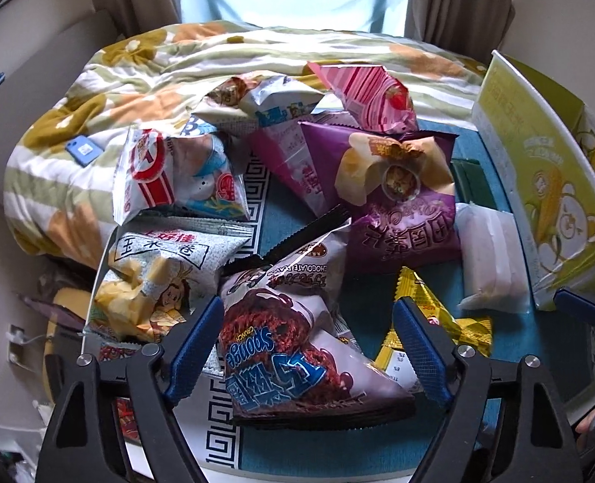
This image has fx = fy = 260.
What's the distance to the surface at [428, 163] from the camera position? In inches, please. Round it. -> ~6 inches.
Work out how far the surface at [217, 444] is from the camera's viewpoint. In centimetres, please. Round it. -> ~14 centimetres.
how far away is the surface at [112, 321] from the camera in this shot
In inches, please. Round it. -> ~5 inches.
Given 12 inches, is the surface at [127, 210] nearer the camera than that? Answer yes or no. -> Yes.
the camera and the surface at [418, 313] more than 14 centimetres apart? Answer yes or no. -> No.
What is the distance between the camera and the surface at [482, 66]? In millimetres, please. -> ~765 millimetres.
